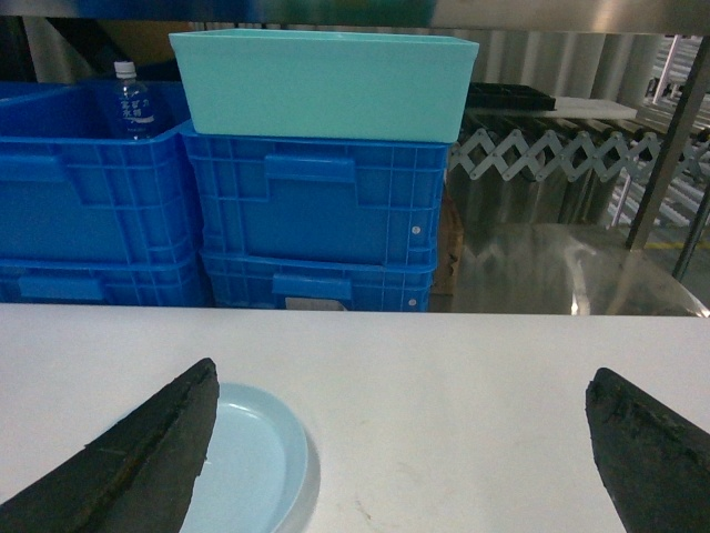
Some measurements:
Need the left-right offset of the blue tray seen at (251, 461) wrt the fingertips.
10.5 cm to the left
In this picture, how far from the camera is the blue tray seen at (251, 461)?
about 37.5 cm
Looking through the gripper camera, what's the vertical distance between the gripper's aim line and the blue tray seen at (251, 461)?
25.3 cm down
